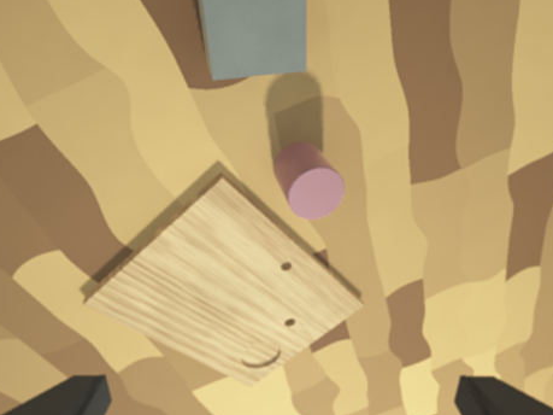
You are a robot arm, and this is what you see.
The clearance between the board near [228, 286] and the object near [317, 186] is 21mm.
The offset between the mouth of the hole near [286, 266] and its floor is 4mm.
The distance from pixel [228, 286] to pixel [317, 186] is 113mm.
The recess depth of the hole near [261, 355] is 3mm.
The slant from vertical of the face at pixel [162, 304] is 90 degrees.
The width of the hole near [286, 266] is 9mm.
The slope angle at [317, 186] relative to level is 0 degrees.
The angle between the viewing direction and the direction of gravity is 33 degrees.
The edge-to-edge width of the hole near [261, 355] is 36mm.
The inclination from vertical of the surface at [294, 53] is 90 degrees.
